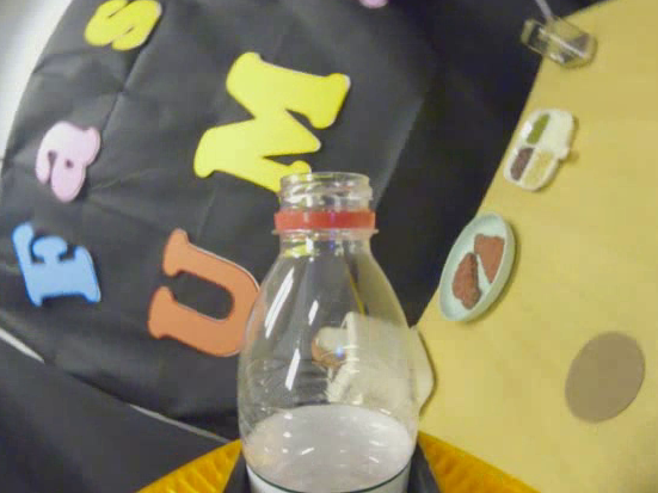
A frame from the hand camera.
[request] From this vantage point, how far off is the round brown coaster at x=604, y=376, in millimetres?
[reply] 283 millimeters, roughly.
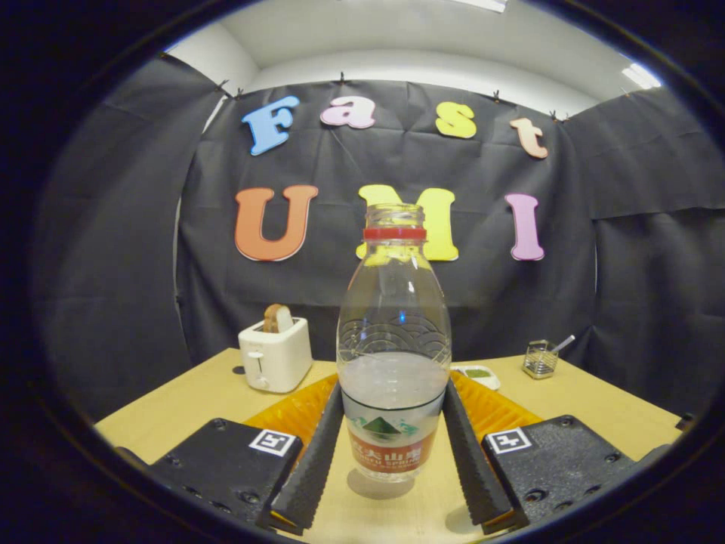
[request] From this vantage point, how far off is the white toaster at x=276, y=353, in millimetres?
[reply] 488 millimeters, roughly.
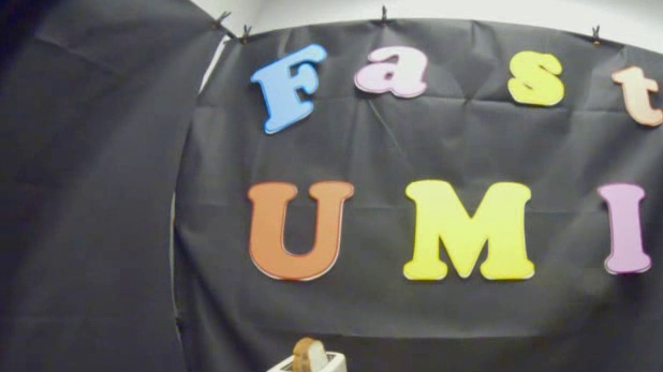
[request] From this vantage point, how far off is the surface at x=438, y=92, in millimetres?
[reply] 1039 millimeters, roughly.
